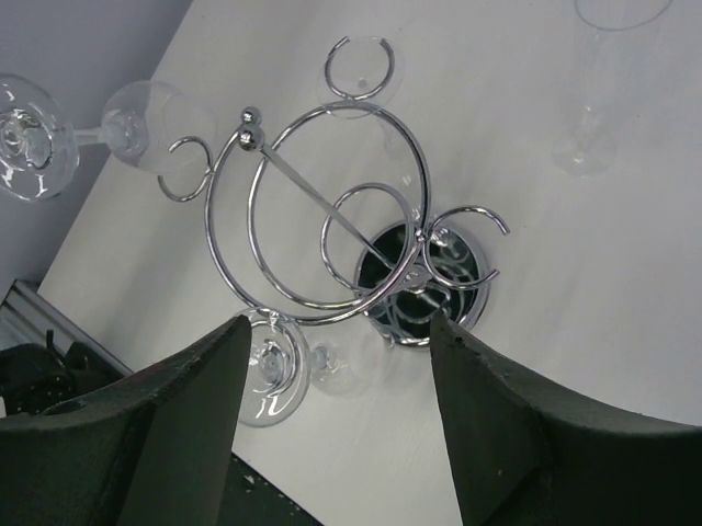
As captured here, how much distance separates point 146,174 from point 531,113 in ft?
1.859

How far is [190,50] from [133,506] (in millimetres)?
797

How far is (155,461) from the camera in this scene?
0.074 m

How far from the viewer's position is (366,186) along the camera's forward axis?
1.708ft

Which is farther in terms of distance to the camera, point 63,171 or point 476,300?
point 476,300

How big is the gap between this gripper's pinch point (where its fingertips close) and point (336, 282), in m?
0.364

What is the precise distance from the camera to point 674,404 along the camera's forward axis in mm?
366

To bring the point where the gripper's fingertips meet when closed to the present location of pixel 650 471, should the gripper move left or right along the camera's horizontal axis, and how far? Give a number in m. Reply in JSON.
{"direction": "right", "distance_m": 0.037}

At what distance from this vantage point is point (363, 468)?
0.449 m

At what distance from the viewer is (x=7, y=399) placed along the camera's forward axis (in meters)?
0.455

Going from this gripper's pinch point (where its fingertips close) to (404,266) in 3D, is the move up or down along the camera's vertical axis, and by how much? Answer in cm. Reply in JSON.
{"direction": "up", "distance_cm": 2.0}

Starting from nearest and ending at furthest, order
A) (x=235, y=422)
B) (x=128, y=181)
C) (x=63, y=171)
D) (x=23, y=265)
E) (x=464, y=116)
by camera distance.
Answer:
(x=235, y=422)
(x=63, y=171)
(x=464, y=116)
(x=128, y=181)
(x=23, y=265)

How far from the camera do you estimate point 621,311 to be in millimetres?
397

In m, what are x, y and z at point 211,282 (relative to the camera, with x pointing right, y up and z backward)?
(-0.189, -0.021, -0.582)

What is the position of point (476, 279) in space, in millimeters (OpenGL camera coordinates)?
(129, -14, -442)

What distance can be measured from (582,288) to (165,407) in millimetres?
424

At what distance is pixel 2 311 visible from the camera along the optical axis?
2.386ft

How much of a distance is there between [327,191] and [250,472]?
1.145 ft

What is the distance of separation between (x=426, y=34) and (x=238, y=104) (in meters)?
0.287

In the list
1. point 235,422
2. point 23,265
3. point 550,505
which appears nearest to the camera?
point 550,505

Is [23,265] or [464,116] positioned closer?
[464,116]

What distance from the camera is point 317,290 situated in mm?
519

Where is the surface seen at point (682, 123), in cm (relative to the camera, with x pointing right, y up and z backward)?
(32.5, 14.0, -41.6)

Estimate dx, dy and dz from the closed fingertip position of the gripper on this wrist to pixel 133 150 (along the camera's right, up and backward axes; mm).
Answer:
(-146, 100, -145)

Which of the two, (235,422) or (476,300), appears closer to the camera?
(235,422)

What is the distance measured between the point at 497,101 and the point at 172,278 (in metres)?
0.484

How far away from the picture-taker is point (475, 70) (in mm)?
512
